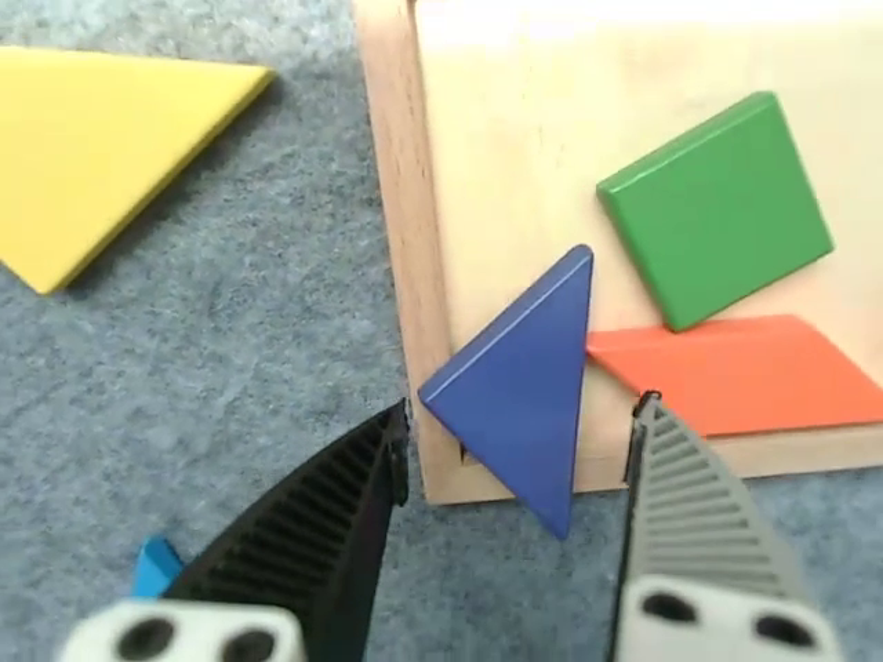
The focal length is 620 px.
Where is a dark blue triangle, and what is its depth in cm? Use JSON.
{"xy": [524, 386], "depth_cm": 13.0}
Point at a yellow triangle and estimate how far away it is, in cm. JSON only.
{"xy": [98, 131], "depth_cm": 11.8}
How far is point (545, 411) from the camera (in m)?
0.132
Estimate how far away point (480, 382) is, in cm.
12.9
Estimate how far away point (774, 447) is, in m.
0.143
